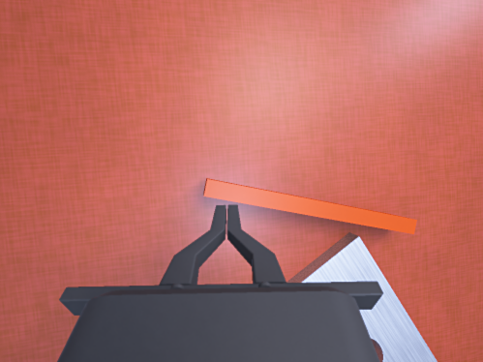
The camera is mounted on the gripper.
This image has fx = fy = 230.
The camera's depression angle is 80 degrees.
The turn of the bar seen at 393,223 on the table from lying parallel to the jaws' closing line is 12 degrees.
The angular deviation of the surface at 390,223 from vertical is 90 degrees.
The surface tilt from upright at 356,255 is 90 degrees.
